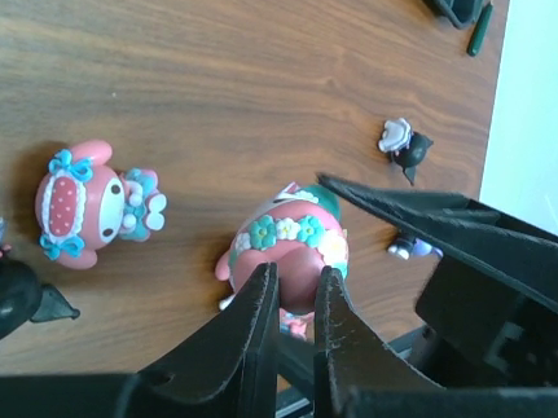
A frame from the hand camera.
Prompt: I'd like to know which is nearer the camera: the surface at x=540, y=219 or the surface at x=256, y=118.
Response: The surface at x=256, y=118

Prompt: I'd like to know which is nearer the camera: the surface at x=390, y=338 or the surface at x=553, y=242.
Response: The surface at x=553, y=242

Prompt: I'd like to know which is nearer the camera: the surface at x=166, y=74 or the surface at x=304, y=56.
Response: The surface at x=166, y=74

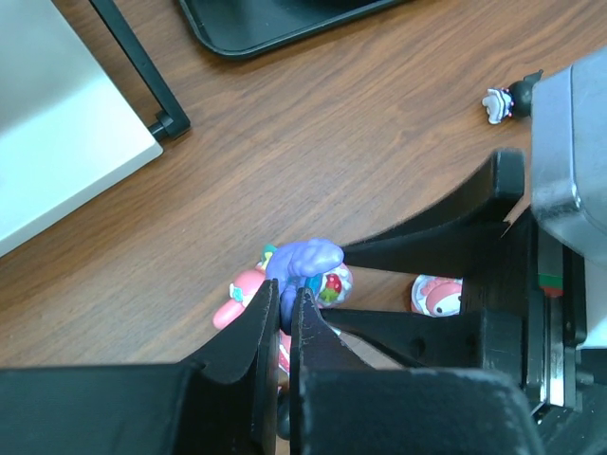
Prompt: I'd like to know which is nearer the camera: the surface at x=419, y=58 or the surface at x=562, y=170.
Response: The surface at x=562, y=170

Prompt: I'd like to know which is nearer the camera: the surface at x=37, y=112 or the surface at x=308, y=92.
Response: The surface at x=37, y=112

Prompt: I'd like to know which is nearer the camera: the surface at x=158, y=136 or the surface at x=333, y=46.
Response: The surface at x=158, y=136

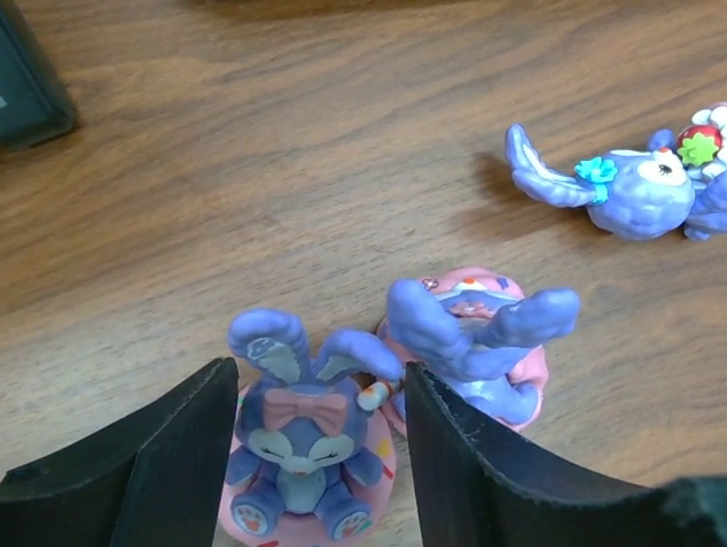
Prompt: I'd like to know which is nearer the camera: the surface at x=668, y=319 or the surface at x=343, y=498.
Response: The surface at x=343, y=498

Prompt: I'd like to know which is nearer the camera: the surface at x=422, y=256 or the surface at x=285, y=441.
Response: The surface at x=285, y=441

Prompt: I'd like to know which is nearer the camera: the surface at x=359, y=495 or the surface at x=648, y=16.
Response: The surface at x=359, y=495

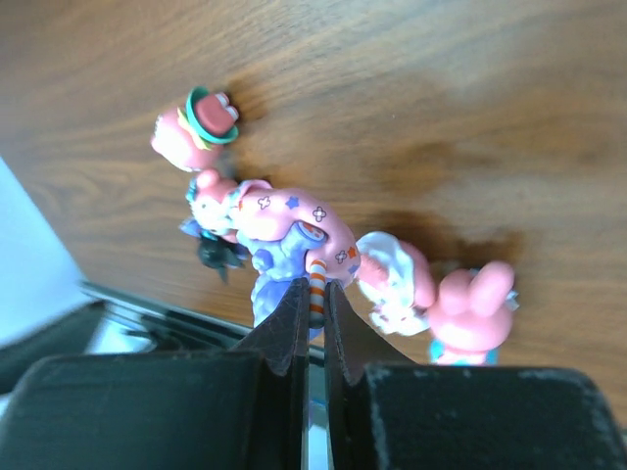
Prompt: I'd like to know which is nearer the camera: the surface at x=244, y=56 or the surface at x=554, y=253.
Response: The surface at x=554, y=253

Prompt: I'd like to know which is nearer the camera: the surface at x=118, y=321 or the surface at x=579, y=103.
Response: The surface at x=579, y=103

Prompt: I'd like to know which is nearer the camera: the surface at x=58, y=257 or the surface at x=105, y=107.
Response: The surface at x=105, y=107

